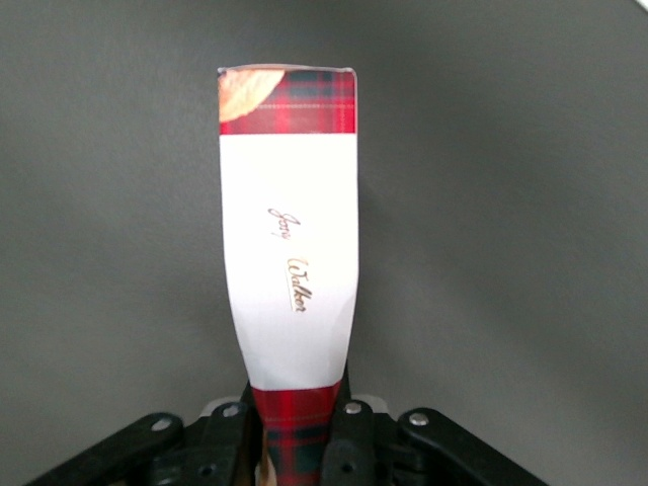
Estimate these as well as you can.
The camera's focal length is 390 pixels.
camera range to the point at (x=338, y=380) - 125 millimeters.
the point at (x=382, y=193) z distance from camera - 211 millimeters.
the point at (x=541, y=103) depth - 216 millimeters.
depth of the point at (x=177, y=391) - 209 millimeters.
the point at (x=127, y=36) observed depth - 195 millimeters.
sensor-to-point at (x=152, y=389) distance - 207 millimeters.
viewer distance to the point at (x=579, y=23) - 214 millimeters.
line length the point at (x=579, y=23) to the point at (x=152, y=389) - 304 millimeters.
